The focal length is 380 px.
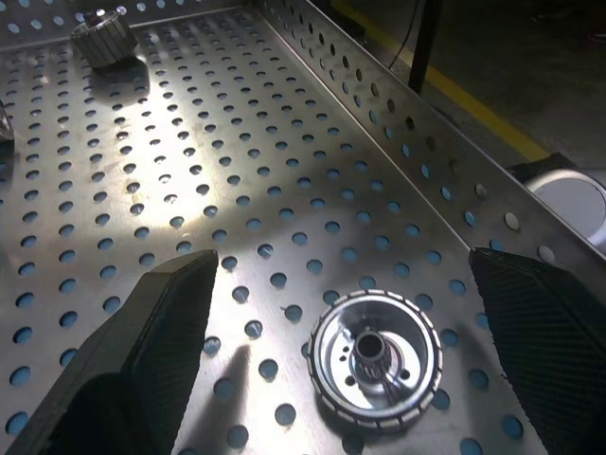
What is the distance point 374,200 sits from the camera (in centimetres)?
16.6

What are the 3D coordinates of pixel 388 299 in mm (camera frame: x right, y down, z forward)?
(26, 21, 114)

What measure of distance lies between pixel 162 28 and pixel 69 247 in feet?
0.681

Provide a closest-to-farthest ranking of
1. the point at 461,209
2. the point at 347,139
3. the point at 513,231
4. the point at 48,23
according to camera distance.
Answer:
the point at 513,231 < the point at 461,209 < the point at 347,139 < the point at 48,23

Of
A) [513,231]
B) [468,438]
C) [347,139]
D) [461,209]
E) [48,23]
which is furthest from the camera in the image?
[48,23]

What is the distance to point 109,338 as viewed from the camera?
6.2cm

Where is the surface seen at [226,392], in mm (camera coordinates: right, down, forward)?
(-24, 51, 116)

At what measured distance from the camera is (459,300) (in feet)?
0.435

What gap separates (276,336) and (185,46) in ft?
0.752

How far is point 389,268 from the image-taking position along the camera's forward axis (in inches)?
5.63

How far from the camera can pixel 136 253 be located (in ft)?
0.494

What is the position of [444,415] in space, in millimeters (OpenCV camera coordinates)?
(42, 55, 108)

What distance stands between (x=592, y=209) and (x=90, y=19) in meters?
0.373

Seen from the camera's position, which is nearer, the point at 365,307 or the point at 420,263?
the point at 365,307

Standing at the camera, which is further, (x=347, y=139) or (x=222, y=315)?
(x=347, y=139)

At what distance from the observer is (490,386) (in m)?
0.112

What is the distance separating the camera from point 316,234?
15.5 centimetres

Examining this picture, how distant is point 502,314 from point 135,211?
149mm

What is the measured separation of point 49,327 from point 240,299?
2.72 inches

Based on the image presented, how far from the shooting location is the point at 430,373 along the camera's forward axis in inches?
4.01

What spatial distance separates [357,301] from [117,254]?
0.329ft

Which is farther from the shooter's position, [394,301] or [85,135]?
[85,135]

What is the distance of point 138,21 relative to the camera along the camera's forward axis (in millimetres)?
283
